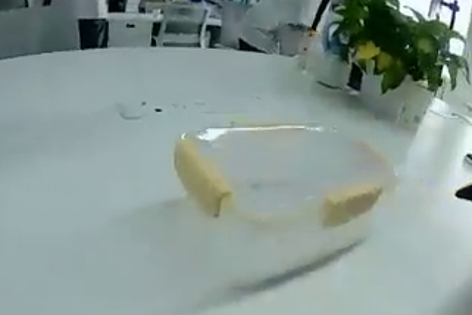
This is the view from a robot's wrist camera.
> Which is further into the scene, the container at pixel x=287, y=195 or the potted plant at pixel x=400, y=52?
the potted plant
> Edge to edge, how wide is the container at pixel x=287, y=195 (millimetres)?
approx. 116 millimetres
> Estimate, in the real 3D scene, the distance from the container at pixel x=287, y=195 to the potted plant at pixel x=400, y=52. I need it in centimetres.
approx. 63 centimetres
